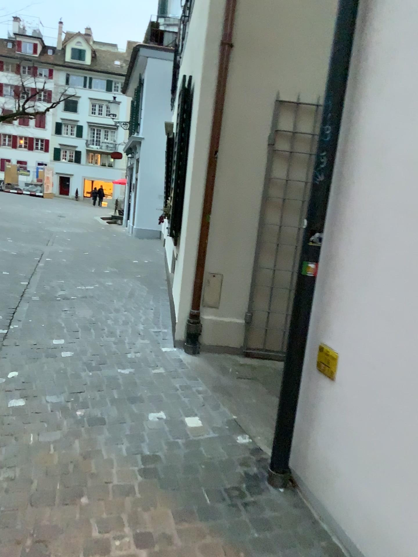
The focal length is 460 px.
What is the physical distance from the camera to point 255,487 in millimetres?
2135

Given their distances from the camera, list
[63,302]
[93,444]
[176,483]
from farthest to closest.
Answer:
[63,302] > [93,444] > [176,483]

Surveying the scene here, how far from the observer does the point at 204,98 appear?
11.8 feet

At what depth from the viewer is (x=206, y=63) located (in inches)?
141

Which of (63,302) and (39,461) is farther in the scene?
(63,302)

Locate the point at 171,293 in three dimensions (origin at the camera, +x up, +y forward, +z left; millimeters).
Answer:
(-188, 4051, 318)

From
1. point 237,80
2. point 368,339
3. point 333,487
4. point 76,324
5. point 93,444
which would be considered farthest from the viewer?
point 76,324

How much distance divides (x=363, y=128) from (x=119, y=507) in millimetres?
1846

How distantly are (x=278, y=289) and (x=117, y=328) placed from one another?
1546 mm

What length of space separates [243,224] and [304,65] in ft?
4.32

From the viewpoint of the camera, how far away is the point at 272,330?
398 cm

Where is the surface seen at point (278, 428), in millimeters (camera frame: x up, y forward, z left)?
(-729, 2148, -328)

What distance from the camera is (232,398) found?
3.11 meters

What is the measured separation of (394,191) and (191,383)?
2112 millimetres

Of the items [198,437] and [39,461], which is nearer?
[39,461]

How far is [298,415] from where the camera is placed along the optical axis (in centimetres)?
221

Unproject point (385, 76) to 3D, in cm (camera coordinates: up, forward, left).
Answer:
(74, 174, -67)

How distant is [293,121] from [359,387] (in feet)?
8.22

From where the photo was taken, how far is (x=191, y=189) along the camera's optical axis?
378 cm

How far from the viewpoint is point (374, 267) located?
5.70 feet

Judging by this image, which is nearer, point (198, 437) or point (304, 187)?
point (198, 437)

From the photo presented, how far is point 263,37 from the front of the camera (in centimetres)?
356

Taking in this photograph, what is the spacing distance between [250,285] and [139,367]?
1.16 m
